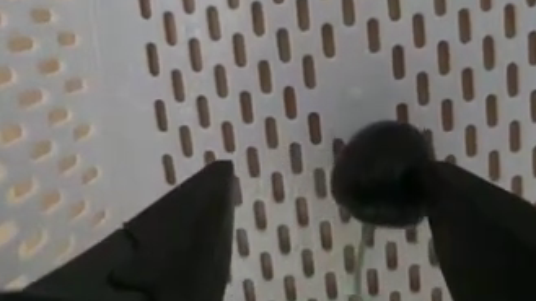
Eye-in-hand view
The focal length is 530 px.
Q: How far sideways must you move the gripper to be aligned with the dark round berry in centimetres?
A: right 1.0
Q: Depth reading at the dark round berry in centimetres?
A: 11.4
